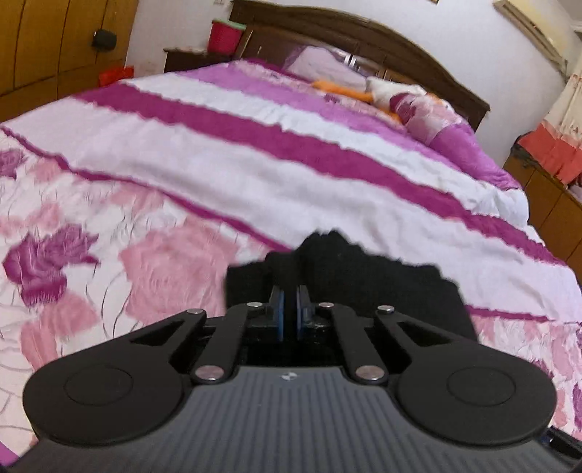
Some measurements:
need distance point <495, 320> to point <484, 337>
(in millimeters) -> 56 mm
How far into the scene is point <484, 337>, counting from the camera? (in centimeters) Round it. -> 24 cm
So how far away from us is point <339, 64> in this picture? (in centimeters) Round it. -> 154 cm
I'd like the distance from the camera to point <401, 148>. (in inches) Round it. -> 27 in
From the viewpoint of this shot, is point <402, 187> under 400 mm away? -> No
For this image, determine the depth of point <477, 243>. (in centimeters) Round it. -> 38 cm
